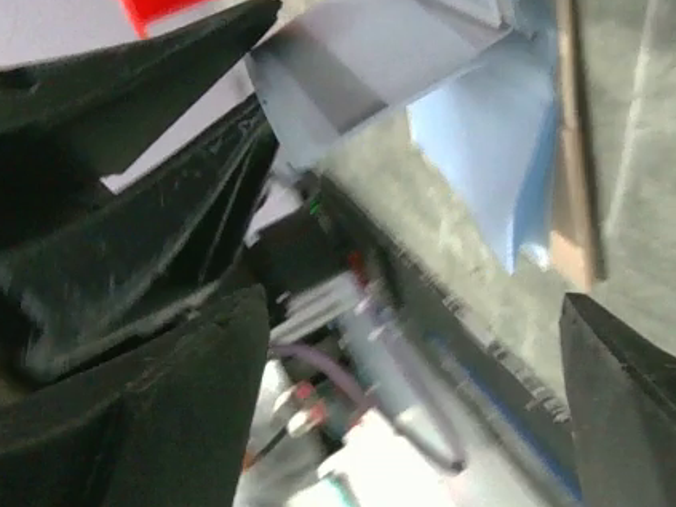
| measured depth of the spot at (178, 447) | 0.104 m |
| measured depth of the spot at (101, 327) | 0.151 m |
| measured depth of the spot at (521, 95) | 0.174 m |
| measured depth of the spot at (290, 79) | 0.191 m |
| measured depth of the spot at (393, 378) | 0.717 m |
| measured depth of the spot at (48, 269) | 0.146 m |
